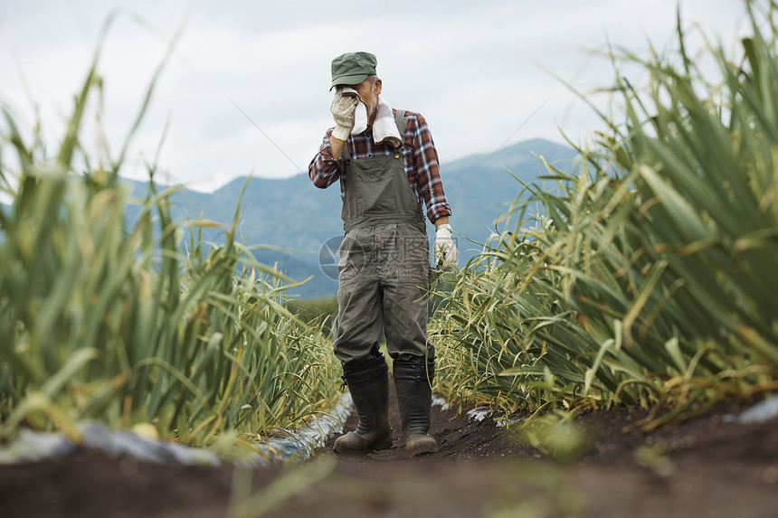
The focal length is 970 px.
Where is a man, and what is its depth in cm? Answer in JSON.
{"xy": [382, 253], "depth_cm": 403.1}
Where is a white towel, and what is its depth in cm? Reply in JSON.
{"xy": [380, 122], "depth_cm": 407.5}
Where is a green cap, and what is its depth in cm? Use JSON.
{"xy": [352, 68], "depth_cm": 409.5}
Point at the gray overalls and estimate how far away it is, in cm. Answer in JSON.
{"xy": [383, 262], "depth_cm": 402.8}
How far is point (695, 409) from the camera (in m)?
2.596
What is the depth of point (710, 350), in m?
2.562
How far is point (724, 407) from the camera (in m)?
2.545
